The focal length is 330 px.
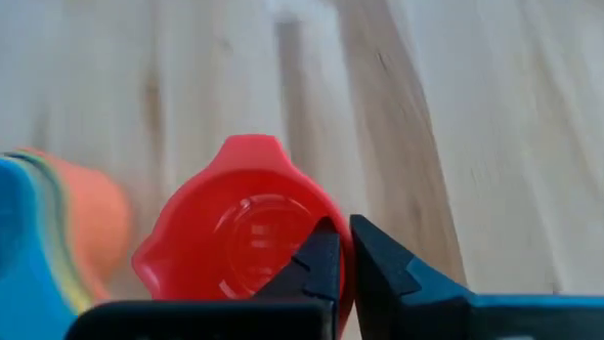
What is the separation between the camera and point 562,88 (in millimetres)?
180

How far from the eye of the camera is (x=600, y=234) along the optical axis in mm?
161

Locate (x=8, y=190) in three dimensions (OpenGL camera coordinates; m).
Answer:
(-0.152, -0.011, -0.176)

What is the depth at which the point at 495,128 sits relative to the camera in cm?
18.4

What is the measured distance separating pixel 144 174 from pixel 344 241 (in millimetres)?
189

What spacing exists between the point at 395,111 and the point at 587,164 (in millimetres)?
104

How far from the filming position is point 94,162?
0.246 meters

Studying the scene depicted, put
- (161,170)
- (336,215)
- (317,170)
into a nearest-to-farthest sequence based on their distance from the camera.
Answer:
(336,215) → (317,170) → (161,170)

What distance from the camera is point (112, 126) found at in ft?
0.817

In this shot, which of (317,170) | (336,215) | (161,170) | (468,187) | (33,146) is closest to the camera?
(336,215)

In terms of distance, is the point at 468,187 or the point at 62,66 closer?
the point at 468,187

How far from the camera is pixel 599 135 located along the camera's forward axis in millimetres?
170

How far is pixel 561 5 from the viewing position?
189mm

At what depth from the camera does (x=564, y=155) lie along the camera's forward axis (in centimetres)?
17.3

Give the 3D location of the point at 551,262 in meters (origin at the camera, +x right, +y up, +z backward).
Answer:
(0.128, -0.047, -0.164)

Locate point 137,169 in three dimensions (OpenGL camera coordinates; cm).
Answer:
(-11.4, 0.0, -23.6)

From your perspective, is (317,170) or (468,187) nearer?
(468,187)

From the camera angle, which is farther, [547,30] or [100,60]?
[100,60]

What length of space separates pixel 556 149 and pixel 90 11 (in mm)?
349

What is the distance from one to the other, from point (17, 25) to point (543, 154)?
412 millimetres

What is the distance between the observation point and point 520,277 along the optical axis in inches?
6.54

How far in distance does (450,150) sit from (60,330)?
216 mm

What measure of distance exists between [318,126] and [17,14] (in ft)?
0.963
